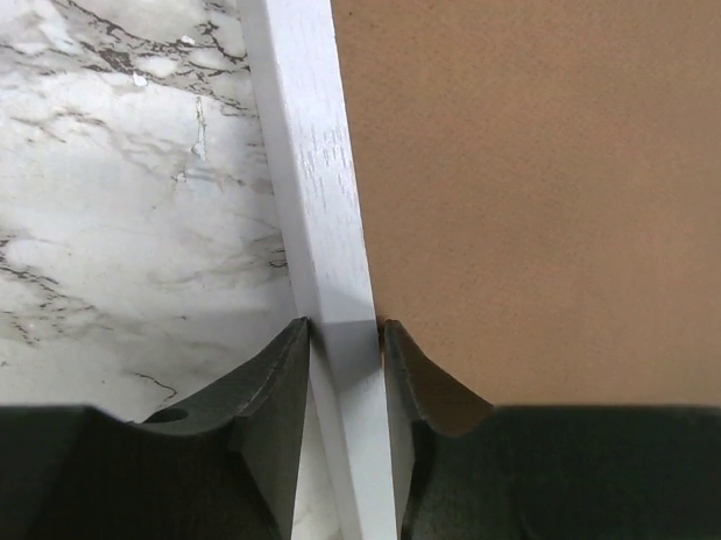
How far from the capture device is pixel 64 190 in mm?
123

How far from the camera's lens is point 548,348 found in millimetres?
195

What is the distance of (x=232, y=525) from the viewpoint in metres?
0.067

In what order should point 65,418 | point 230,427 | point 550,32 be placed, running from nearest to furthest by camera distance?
point 65,418 < point 230,427 < point 550,32

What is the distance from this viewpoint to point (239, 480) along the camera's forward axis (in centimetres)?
6.4

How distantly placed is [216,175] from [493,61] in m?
0.102

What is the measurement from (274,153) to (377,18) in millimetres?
53

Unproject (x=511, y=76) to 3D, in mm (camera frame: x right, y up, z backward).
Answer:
(54, 70, -162)

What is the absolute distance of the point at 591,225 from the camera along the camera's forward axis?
0.627 ft

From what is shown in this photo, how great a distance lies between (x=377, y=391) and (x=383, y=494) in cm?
4.1

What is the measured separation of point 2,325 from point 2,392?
0.019m

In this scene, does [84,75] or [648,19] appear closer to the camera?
[84,75]

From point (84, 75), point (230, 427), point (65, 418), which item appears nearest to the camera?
point (65, 418)

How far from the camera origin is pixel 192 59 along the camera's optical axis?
0.426ft

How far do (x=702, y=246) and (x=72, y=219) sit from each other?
0.884ft

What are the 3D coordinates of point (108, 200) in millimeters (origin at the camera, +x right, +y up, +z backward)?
(-70, 19, -128)

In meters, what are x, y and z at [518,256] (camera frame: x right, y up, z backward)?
(0.062, 0.005, -0.179)

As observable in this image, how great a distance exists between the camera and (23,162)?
0.118 metres

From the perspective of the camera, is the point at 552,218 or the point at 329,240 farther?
the point at 552,218

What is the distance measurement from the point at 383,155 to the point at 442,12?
5.1 cm

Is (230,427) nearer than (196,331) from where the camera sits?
Yes

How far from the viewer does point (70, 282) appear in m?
0.127

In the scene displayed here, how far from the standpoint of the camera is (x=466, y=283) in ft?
0.562
